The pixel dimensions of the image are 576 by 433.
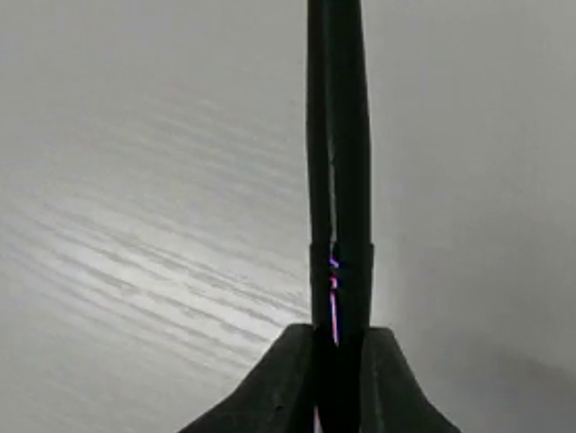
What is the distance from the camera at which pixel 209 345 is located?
0.24 metres

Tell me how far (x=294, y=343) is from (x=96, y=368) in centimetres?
12.7

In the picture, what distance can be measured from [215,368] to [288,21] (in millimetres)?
106

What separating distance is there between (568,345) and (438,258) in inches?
1.73

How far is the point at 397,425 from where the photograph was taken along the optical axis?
0.308ft

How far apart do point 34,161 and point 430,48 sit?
12.5cm

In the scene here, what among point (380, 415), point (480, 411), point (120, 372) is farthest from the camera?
point (120, 372)

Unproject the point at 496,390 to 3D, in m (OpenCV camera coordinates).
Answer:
(0.059, 0.049, 0.222)

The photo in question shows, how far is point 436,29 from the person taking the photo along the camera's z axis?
240mm

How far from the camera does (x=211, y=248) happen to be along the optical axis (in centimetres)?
24.2

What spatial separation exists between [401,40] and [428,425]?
167mm

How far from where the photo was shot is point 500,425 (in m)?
0.22

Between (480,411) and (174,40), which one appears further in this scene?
(174,40)

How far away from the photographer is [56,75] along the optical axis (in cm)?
25.9

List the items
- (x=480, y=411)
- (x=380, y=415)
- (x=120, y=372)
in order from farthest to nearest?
(x=120, y=372)
(x=480, y=411)
(x=380, y=415)

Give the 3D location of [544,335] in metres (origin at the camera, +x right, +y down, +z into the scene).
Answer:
(0.072, 0.033, 0.221)

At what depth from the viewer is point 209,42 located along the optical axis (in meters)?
0.25

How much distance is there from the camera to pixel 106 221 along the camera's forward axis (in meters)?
0.25

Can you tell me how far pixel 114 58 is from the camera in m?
0.26

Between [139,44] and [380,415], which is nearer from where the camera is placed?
[380,415]

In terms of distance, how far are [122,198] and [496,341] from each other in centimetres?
11.8

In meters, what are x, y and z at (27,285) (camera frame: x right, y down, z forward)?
(-0.077, 0.021, 0.251)

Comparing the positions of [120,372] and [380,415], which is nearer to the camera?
[380,415]
